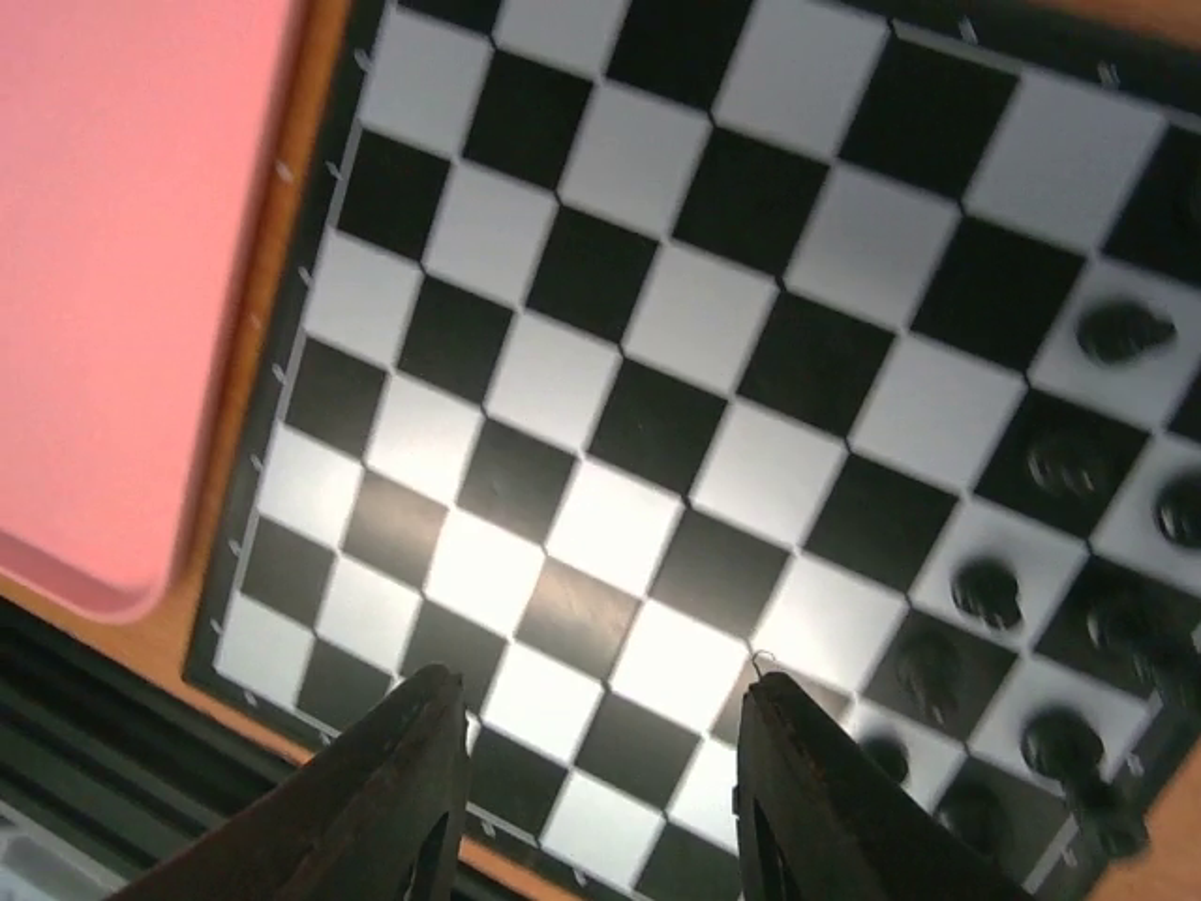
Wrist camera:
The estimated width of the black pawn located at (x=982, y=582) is 15 millimetres.
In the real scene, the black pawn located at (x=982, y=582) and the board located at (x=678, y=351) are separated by 97 millimetres, point to point.
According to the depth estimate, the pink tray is 240 millimetres from the camera.
